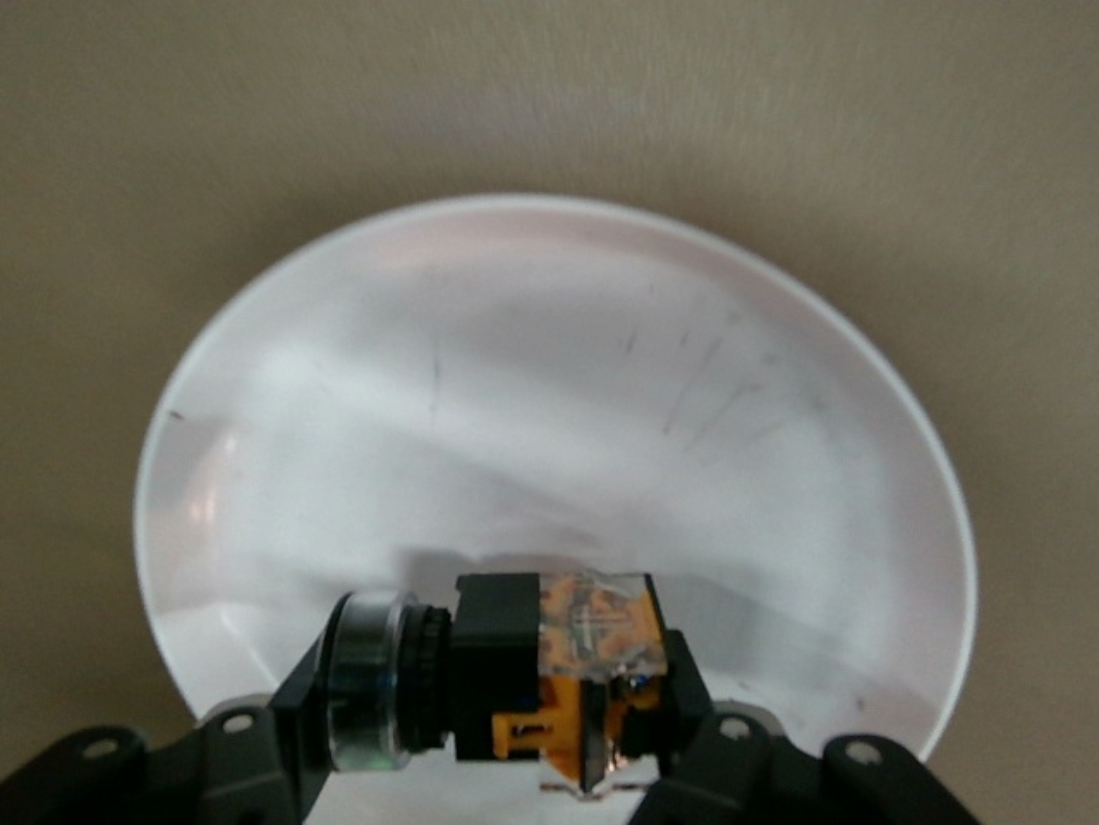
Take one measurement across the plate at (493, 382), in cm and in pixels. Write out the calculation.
Physical span ≈ 16.7 cm
Edge pixels: (146, 442), (958, 490)
Span in pixels = √((958 − 146)² + (490 − 442)²) = 813 px
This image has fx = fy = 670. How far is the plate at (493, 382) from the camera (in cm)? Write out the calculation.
Depth = focal length × physical span / span in pixels = 670 × 16.7 / 813 = 13.8 cm
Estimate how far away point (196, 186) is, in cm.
14.2
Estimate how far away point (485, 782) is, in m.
0.186
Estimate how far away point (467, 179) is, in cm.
13.5
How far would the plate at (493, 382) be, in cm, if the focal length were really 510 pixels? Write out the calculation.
Depth = focal length × physical span / span in pixels = 510 × 16.7 / 813 = 10.5 cm
